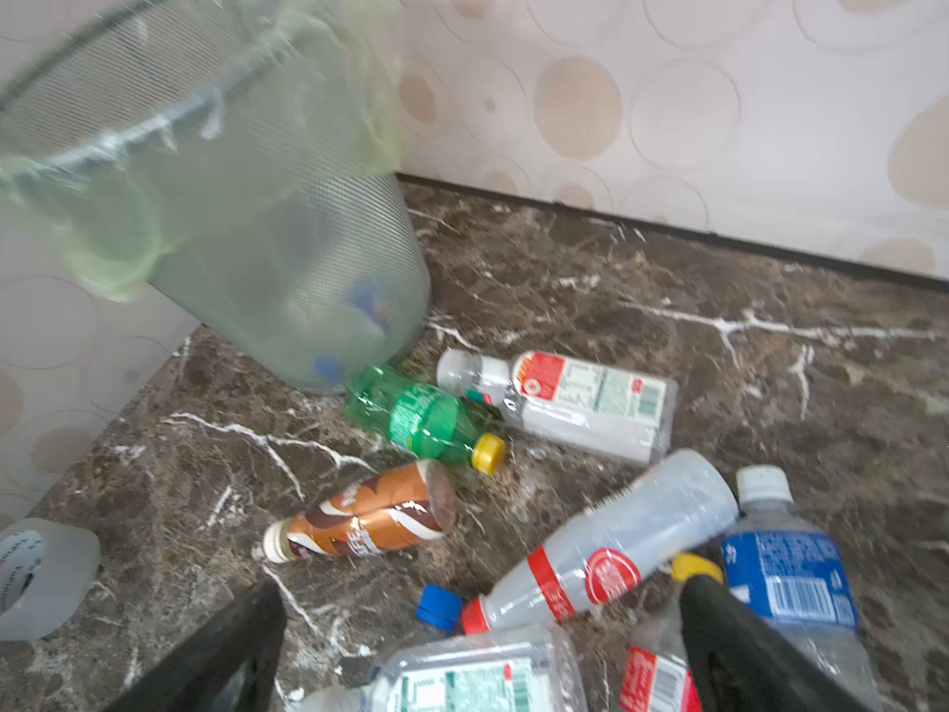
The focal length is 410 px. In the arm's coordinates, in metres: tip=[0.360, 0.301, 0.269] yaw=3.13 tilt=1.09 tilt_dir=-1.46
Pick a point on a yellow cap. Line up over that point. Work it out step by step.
Yellow cap: pixel (685, 560)
Where the gripper would land: (540, 639)
Offset right in the picture ≈ 0.091 m
Offset up in the picture ≈ 0.045 m
Picture right, in the arm's axes = (cos(yaw), sin(yaw)) = (cos(3.13), sin(3.13)) = (-1.000, 0.012)
Picture up, in the arm's axes = (-sin(yaw), cos(yaw)) = (-0.012, -1.000)
Move = offset right · picture right + offset up · picture up = 0.091 · (-1.000, 0.012) + 0.045 · (-0.012, -1.000) = (-0.092, -0.044) m
Goal = tip + move = (0.360, 0.301) + (-0.092, -0.044) = (0.268, 0.257) m
Distance to move = √((-0.092)² + (-0.044)²) = 0.102 m
Lined up to begin with (within 0.02 m)? 0.102 ≥ 0.02, so no
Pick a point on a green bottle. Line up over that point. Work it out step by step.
Green bottle: pixel (407, 409)
Where the gripper would land: (540, 639)
Offset right in the picture ≈ -0.107 m
Offset up in the picture ≈ 0.159 m
Picture right, in the arm's axes = (cos(yaw), sin(yaw)) = (cos(3.13), sin(3.13)) = (-1.000, 0.012)
Picture up, in the arm's axes = (-sin(yaw), cos(yaw)) = (-0.012, -1.000)
Move = offset right · picture right + offset up · picture up = -0.107 · (-1.000, 0.012) + 0.159 · (-0.012, -1.000) = (0.105, -0.160) m
Goal = tip + move = (0.360, 0.301) + (0.105, -0.160) = (0.465, 0.141) m
Distance to move = √(0.105² + (-0.160)²) = 0.191 m
Lined up to begin with (within 0.02 m)? 0.191 ≥ 0.02, so no
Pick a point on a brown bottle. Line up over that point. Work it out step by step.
Brown bottle: pixel (391, 512)
Where the gripper would land: (540, 639)
Offset right in the picture ≈ -0.111 m
Offset up in the picture ≈ 0.079 m
Picture right, in the arm's axes = (cos(yaw), sin(yaw)) = (cos(3.13), sin(3.13)) = (-1.000, 0.012)
Picture up, in the arm's axes = (-sin(yaw), cos(yaw)) = (-0.012, -1.000)
Move = offset right · picture right + offset up · picture up = -0.111 · (-1.000, 0.012) + 0.079 · (-0.012, -1.000) = (0.110, -0.080) m
Goal = tip + move = (0.360, 0.301) + (0.110, -0.080) = (0.470, 0.221) m
Distance to move = √(0.110² + (-0.080)²) = 0.136 m
Lined up to begin with (within 0.02 m)? 0.136 ≥ 0.02, so no
